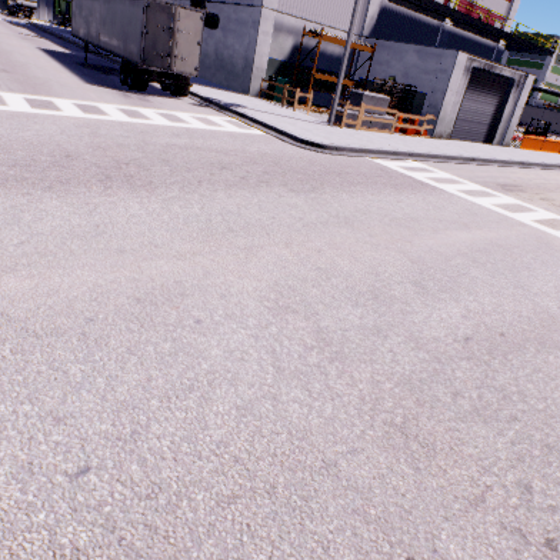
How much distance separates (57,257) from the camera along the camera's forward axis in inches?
237

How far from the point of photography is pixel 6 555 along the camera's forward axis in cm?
283

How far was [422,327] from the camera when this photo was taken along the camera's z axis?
609 centimetres

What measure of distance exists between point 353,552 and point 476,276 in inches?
244

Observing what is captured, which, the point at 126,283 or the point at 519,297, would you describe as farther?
the point at 519,297

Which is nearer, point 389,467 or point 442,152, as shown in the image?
point 389,467

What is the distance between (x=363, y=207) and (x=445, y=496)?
8012 millimetres

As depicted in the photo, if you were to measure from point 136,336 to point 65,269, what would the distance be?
1.66 metres

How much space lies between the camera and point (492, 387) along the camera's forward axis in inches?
202

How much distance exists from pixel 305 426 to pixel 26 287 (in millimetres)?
3480

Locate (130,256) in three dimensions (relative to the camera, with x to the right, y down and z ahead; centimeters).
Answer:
(-203, -34, 642)

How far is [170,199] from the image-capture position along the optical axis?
8822 millimetres

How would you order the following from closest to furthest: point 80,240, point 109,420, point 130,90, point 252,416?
1. point 109,420
2. point 252,416
3. point 80,240
4. point 130,90

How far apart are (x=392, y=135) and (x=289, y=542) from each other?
77.6 ft

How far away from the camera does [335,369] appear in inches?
194

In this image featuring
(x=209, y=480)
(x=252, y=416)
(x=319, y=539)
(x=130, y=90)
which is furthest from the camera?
(x=130, y=90)

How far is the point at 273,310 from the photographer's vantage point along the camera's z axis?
5.80 m

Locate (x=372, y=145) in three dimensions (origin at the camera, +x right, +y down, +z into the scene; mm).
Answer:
(3962, -5772, 18954)

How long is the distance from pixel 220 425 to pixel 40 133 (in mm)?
10268

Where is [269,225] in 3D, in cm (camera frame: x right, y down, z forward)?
(-18, -105, 857)

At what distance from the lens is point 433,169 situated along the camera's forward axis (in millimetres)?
18046

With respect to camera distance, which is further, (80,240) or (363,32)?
(363,32)

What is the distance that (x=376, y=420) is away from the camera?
14.2 feet
